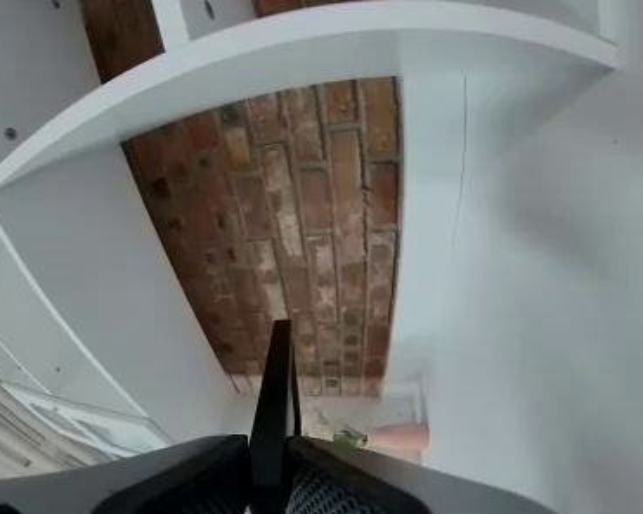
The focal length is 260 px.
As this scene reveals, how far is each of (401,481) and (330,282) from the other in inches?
20.24

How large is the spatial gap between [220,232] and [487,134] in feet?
1.512

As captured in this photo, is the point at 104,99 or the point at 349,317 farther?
the point at 349,317

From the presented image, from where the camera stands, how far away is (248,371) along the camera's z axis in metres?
0.718

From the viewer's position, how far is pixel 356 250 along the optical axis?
53.4 cm

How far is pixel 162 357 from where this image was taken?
38.6cm

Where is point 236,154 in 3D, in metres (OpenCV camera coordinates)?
(-0.141, -0.183, 0.443)

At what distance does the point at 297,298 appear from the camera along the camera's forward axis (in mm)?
589

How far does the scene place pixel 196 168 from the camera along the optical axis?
1.473 ft

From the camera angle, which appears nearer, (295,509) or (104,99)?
(295,509)

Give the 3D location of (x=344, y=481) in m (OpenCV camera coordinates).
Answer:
(0.009, 0.061, 0.057)

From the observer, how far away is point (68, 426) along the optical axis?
0.412 metres

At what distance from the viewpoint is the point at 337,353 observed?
2.196 feet

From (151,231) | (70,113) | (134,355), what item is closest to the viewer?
(70,113)

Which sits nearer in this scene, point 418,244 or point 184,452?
point 184,452

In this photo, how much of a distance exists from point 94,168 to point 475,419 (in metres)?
0.624

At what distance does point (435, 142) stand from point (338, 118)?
15.6cm

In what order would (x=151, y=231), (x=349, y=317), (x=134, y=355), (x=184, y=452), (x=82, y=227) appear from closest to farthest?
1. (x=184, y=452)
2. (x=82, y=227)
3. (x=134, y=355)
4. (x=151, y=231)
5. (x=349, y=317)

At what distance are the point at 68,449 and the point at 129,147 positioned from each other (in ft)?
5.475

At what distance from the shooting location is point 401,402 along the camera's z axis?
1.877ft

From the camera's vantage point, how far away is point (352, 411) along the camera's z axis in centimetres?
56.9

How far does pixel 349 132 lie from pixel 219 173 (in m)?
0.234

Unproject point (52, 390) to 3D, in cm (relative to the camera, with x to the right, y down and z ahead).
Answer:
(-57.5, 26.5, 33.7)
